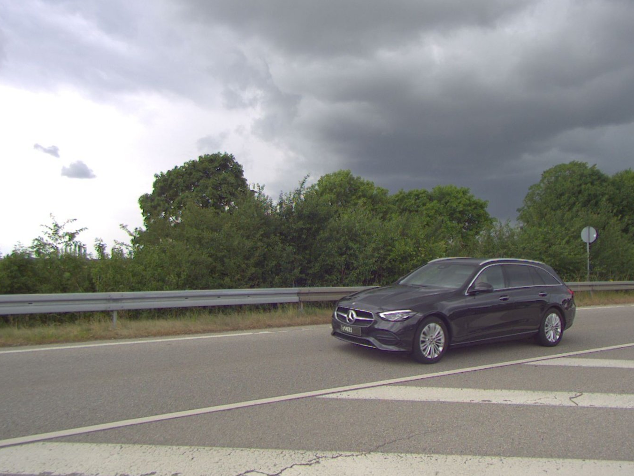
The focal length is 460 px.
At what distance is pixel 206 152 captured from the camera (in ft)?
112

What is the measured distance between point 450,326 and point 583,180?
143ft

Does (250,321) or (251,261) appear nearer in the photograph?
(250,321)

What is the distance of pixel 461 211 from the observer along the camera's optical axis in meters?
45.5

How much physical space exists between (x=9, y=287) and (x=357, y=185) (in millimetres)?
31236

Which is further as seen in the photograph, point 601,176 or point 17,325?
point 601,176

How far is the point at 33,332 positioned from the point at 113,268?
3002mm

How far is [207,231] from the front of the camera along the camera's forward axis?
11.3 metres

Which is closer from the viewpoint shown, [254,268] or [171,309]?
[171,309]

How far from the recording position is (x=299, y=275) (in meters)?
13.1

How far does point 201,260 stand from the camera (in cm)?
1096

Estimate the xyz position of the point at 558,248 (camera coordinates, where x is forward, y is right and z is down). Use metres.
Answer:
(17.56, 9.08, 0.40)

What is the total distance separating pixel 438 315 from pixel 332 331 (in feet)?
7.56

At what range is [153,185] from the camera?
31.8m

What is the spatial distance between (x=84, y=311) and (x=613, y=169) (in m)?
58.4

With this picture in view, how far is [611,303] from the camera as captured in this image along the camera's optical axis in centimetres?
1480

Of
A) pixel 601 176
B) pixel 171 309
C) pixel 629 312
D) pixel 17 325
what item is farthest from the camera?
pixel 601 176

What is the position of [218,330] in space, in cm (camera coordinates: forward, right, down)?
(850, -183, 165)

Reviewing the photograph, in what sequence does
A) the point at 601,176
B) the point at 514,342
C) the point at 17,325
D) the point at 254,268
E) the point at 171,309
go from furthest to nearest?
the point at 601,176 → the point at 254,268 → the point at 171,309 → the point at 17,325 → the point at 514,342

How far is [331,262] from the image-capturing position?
13.4 metres

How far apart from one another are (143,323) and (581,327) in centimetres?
813

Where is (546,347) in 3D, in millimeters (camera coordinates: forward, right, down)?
(7417, 3666, 1693)

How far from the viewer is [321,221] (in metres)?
13.1
